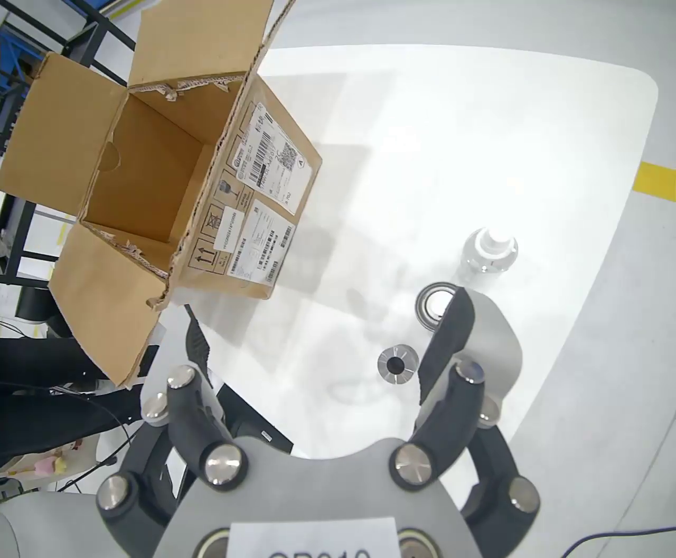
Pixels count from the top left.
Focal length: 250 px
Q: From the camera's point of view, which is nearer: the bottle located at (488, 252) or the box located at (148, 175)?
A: The bottle
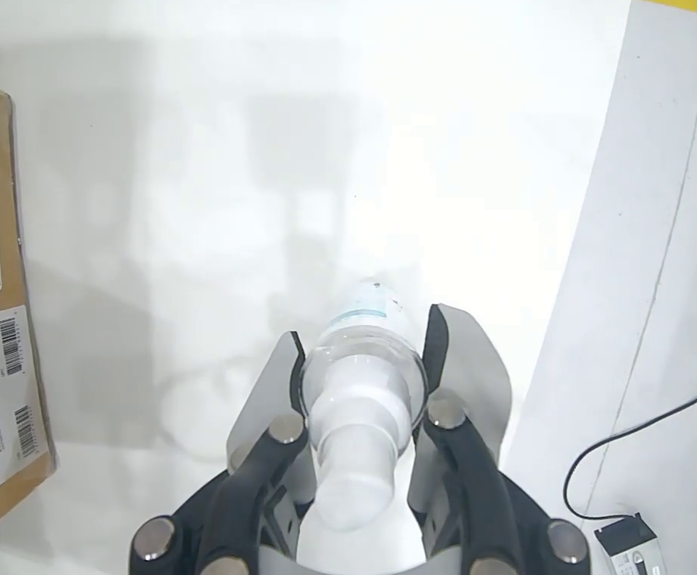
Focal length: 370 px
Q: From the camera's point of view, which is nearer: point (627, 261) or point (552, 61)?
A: Point (552, 61)
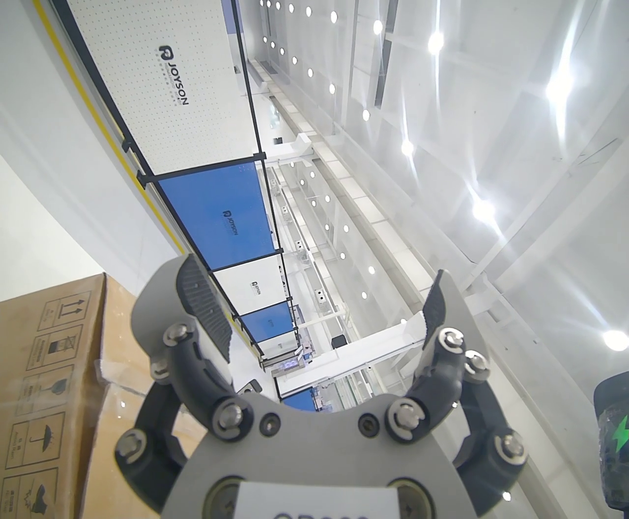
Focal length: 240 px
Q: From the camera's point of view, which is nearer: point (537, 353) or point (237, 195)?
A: Point (237, 195)
